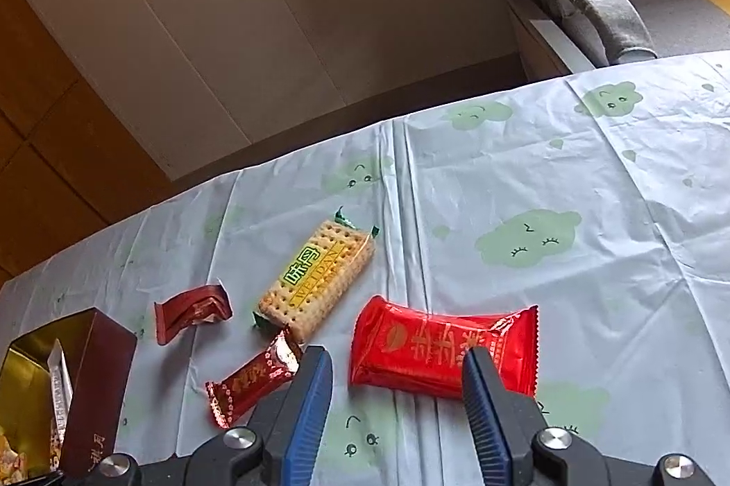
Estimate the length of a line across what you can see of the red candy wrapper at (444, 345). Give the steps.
True span ≈ 4.7 cm
Endpoints: (441, 397), (446, 315)
Span in the image = √((446 - 441)² + (397 - 315)²) = 82 px
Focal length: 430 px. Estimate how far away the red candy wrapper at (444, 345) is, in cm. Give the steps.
Distance from the camera = focal length × true span / span in the image = 430 × 4.7 / 82 = 24.6 cm
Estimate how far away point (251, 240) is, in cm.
37.3
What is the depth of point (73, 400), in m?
0.26
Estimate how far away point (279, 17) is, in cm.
111.8
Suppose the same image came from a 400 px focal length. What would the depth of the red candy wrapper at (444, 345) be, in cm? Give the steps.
Distance from the camera = focal length × true span / span in the image = 400 × 4.7 / 82 = 22.9 cm
